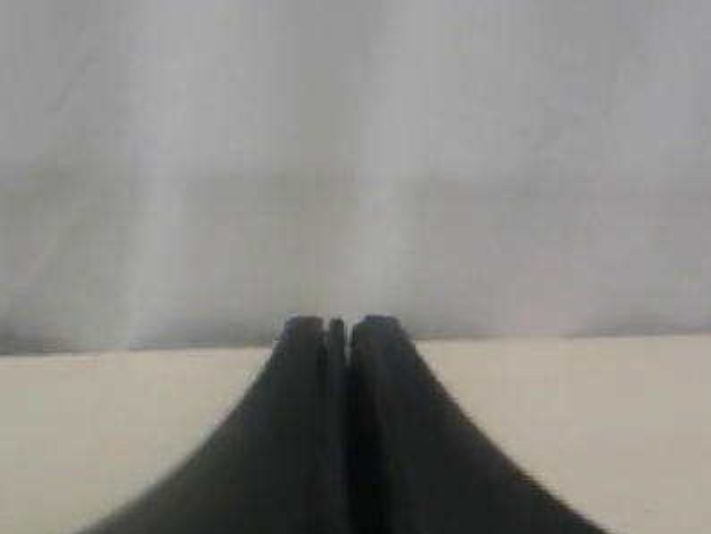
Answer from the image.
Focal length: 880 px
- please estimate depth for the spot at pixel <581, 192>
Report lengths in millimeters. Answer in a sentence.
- The spot at pixel <581, 192> has a depth from the camera of 636 millimetres.
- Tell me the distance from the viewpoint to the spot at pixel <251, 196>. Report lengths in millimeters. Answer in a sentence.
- The z-distance from the camera to the spot at pixel <251, 196> is 543 millimetres.
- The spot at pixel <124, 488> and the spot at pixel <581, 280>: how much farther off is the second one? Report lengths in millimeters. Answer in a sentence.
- Seen from the camera, the spot at pixel <581, 280> lies further off than the spot at pixel <124, 488> by about 227 millimetres.
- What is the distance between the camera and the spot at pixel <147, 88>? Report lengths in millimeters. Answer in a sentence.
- From the lens, the spot at pixel <147, 88> is about 484 millimetres away.
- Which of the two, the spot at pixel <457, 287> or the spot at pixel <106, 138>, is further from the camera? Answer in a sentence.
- Between the spot at pixel <106, 138> and the spot at pixel <457, 287>, the one that lies farther from the camera is the spot at pixel <457, 287>.
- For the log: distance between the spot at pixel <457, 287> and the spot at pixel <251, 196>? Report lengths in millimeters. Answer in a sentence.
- The direct distance between the spot at pixel <457, 287> and the spot at pixel <251, 196> works out to 179 millimetres.
